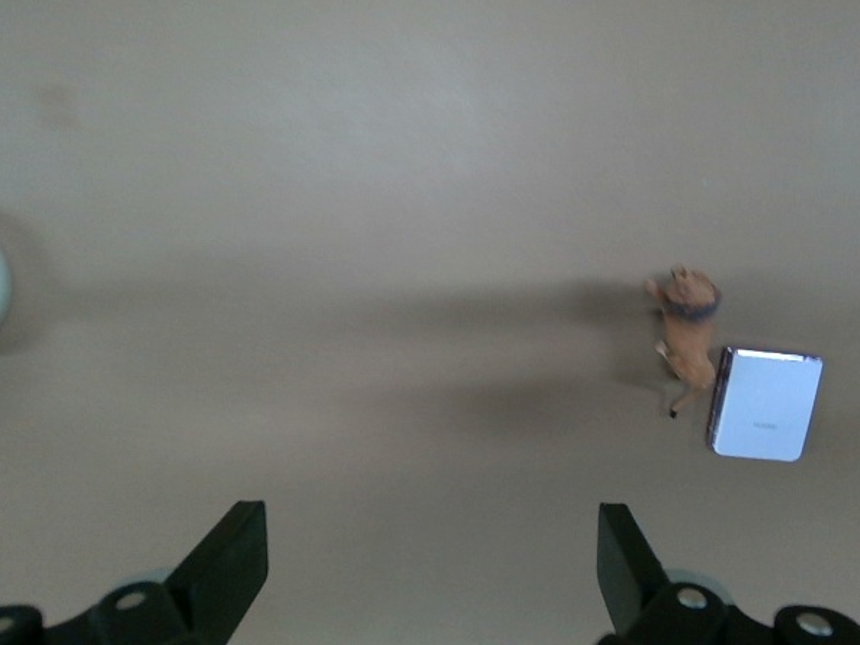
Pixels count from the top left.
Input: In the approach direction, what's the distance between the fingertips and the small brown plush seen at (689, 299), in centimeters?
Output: 20.7cm
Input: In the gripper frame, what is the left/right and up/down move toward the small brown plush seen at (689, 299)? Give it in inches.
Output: 6.0in right and 1.8in up
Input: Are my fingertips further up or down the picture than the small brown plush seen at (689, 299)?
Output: down
